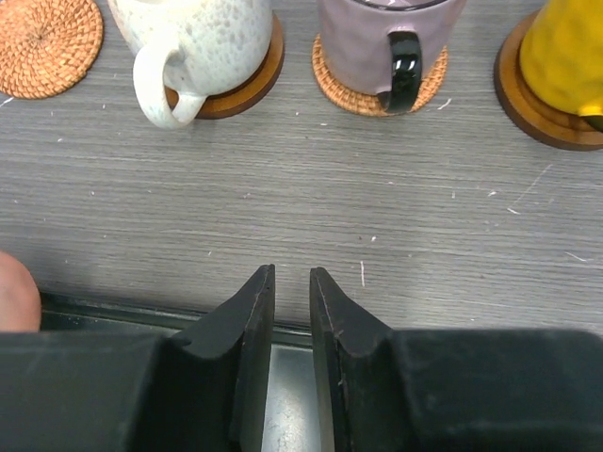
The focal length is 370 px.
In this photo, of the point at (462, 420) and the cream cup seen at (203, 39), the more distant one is the cream cup seen at (203, 39).
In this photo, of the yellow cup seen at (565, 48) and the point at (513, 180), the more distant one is the point at (513, 180).
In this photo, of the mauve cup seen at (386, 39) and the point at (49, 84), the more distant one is the point at (49, 84).
